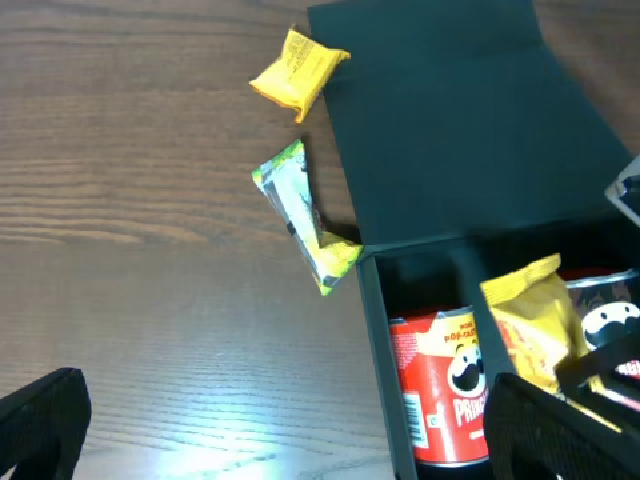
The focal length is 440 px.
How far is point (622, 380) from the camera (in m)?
0.204
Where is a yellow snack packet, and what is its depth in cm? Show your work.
Location: (290, 82)
Edges: (276, 101), (319, 44)
Apparent size = √((319 − 276)² + (101 − 44)²) = 71 px
Actual size ≈ 6.1 cm
Distance from the camera = focal length × actual size / apparent size = 440 × 6.1 / 71 = 37.8 cm
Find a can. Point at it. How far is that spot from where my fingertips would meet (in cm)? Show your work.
Where the fingertips would meet: at (279, 393), depth ≈ 9.5 cm
Can: at (435, 338), depth ≈ 29.4 cm
Forward = object depth − fingertip depth = 29.4 − 9.5 = 19.9 cm
Right of the fingertips ≈ 10.4 cm
Down from the fingertips ≈ 3.3 cm
Distance = √(forward² + right² + down²) = √(19.9² + 10.4² + 3.3²) = 22.7 cm
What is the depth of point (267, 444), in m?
0.362
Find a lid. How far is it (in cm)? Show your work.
Location: (483, 151)
Edges: (335, 133), (578, 87)
Apparent size = √((578 − 335)² + (133 − 87)²) = 247 px
Actual size ≈ 19.4 cm
Distance from the camera = focal length × actual size / apparent size = 440 × 19.4 / 247 = 34.6 cm
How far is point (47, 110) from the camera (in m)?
0.411
